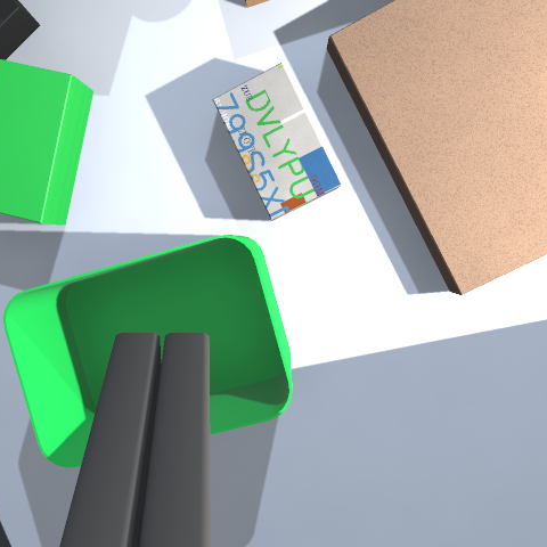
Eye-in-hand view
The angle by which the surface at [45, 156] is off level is 0°.
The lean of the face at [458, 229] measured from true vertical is 90°.
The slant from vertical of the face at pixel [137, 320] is 90°.
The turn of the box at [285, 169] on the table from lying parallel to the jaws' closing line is 64°.
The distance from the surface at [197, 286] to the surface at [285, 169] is 0.103 meters.
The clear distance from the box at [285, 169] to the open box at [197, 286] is 0.018 meters.
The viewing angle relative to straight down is 4°.
